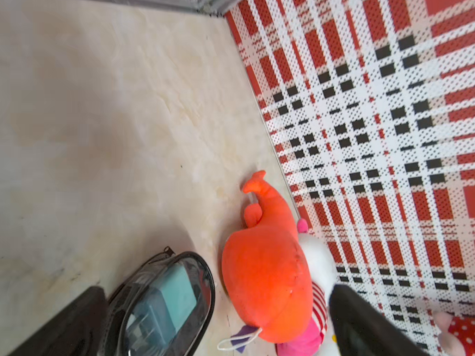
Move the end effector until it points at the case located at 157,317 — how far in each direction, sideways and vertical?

Left 4.5 cm and down 9.2 cm.

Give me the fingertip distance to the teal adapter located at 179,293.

12.4 cm.

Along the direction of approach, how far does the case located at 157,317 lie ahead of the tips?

5.1 cm.

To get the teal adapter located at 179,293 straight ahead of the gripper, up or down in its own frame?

Down.

